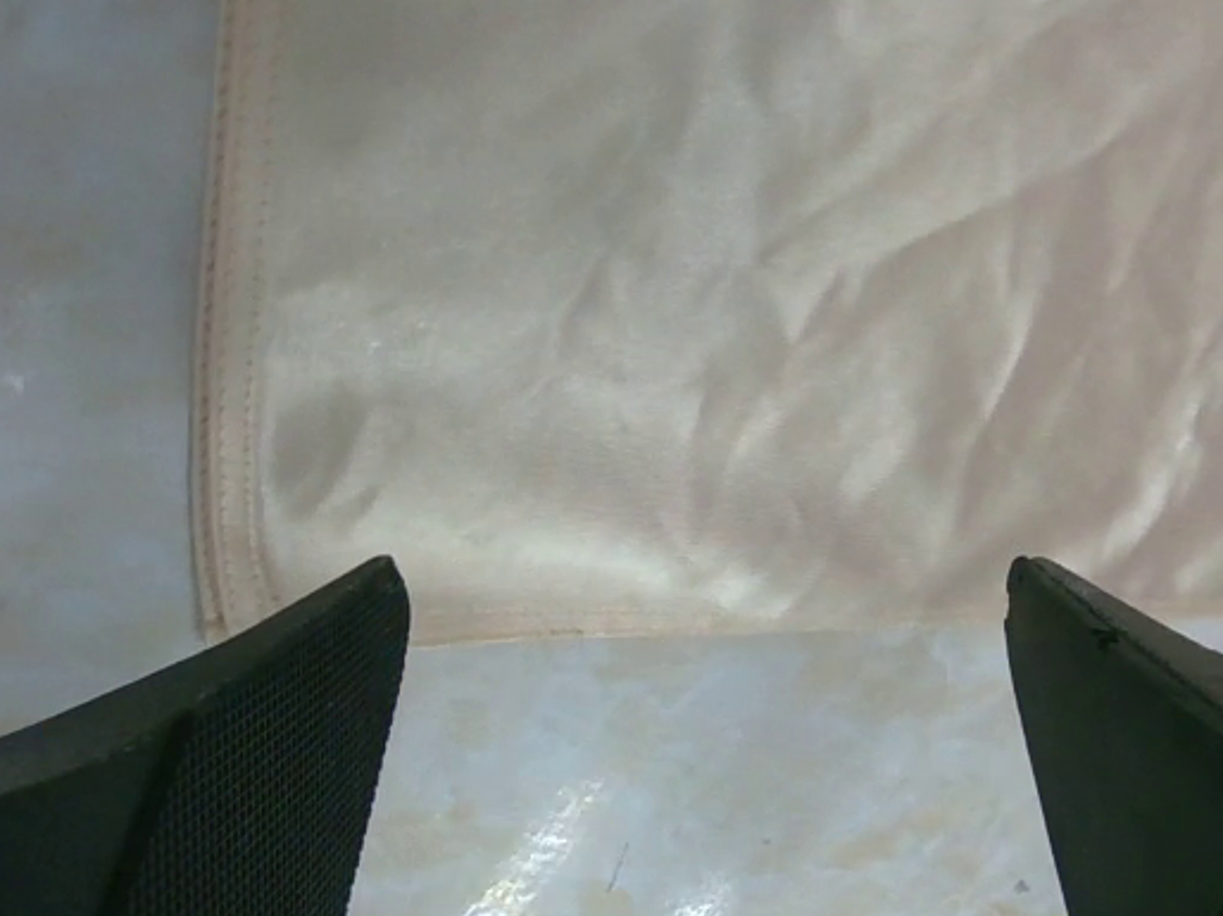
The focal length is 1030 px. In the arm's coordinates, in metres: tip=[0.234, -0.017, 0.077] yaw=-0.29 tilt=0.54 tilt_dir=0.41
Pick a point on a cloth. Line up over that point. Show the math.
Cloth: pixel (841, 239)
Going straight down, the gripper lands at: (563, 392)
Gap right in the image ≈ 0.060 m
Gap up in the image ≈ 0.024 m
Image right, in the arm's axes = (cos(yaw), sin(yaw)) = (cos(-0.29), sin(-0.29)) = (0.958, -0.286)
Image up, in the arm's axes = (-sin(yaw), cos(yaw)) = (0.286, 0.958)
Move = gap right × image right + gap up × image up = 0.060 × (0.958, -0.286) + 0.024 × (0.286, 0.958) = (0.064, 0.006) m
Target = tip + move = (0.234, -0.017) + (0.064, 0.006) = (0.298, -0.011) m
Distance to move = √(0.064² + 0.006²) = 0.064 m
Lined up before the move (within 0.02 m)? 0.064 ≥ 0.02, so no
